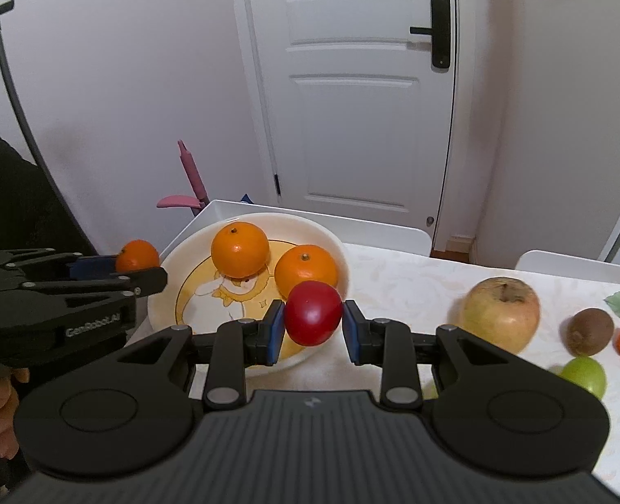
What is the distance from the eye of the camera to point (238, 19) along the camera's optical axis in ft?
3.029

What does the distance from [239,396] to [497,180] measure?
1178 millimetres

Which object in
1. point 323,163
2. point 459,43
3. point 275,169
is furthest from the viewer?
point 275,169

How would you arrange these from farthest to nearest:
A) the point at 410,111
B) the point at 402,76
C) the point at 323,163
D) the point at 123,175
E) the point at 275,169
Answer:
the point at 275,169, the point at 323,163, the point at 410,111, the point at 402,76, the point at 123,175

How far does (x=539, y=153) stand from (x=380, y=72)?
642 mm

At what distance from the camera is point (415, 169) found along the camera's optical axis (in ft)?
3.810

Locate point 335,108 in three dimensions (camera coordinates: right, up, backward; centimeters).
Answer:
(10.1, 56.3, -110.0)

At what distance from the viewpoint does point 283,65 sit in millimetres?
1037

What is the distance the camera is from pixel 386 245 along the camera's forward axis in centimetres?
33.1

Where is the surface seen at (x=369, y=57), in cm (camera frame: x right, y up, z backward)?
(21.4, 69.2, -91.8)

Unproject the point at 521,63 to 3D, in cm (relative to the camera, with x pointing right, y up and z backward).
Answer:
(63.1, 54.6, -60.5)

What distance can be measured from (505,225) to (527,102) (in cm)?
39.5

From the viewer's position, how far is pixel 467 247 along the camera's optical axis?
1322 mm

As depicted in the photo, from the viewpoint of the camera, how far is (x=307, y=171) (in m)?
1.357

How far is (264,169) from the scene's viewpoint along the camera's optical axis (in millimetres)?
1407

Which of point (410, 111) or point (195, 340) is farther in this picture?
point (410, 111)

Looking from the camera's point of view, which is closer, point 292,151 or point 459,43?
point 459,43

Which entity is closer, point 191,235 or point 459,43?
point 191,235

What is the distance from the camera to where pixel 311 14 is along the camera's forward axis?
86.2 cm

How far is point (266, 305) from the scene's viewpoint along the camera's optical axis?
293mm

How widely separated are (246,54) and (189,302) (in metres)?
1.133

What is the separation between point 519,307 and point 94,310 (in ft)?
0.893

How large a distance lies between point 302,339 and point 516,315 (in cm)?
17.2
